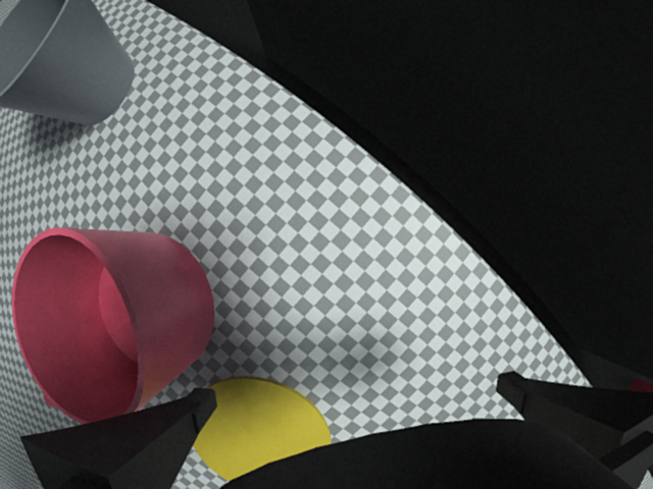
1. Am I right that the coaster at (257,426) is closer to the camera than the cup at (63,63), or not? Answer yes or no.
no
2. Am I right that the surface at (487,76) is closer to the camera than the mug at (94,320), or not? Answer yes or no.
no
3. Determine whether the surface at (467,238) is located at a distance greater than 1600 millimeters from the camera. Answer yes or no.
no
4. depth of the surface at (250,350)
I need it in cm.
17.3 centimeters or so.
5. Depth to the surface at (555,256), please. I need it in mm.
About 706 millimeters from the camera.
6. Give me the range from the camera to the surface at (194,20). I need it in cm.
Estimated at 104.6 centimeters.
